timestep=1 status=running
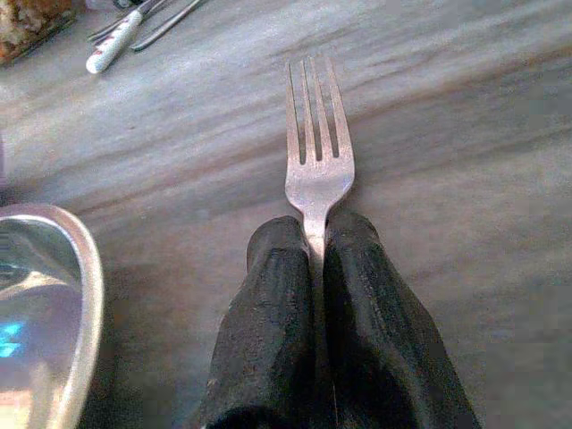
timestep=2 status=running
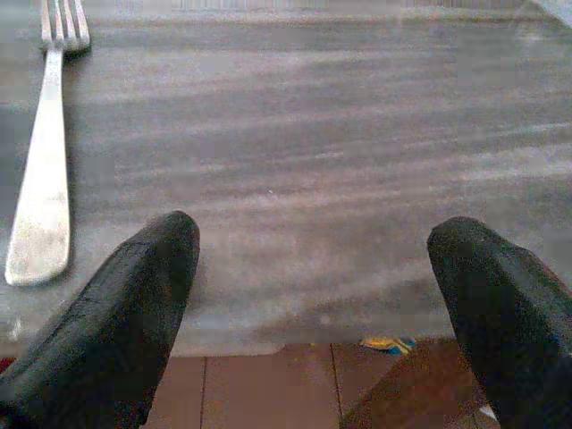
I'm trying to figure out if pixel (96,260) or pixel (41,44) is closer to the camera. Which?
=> pixel (96,260)
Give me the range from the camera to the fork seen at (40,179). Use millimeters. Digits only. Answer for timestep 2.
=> 114
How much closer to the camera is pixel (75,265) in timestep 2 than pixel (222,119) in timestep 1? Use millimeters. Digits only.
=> 57
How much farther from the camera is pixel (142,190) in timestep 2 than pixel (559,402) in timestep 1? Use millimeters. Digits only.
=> 55
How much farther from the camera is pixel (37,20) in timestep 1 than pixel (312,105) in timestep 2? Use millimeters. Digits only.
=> 193
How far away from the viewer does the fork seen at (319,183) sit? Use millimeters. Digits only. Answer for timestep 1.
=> 117
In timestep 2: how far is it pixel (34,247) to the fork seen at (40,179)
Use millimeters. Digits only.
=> 26
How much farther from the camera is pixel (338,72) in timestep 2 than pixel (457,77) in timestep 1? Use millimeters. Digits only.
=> 56
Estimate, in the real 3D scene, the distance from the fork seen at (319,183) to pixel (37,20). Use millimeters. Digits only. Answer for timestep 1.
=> 388
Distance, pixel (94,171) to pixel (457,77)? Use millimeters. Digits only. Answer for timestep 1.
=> 156
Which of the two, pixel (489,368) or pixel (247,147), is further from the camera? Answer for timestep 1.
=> pixel (247,147)
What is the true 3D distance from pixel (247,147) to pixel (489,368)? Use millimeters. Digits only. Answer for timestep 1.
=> 103
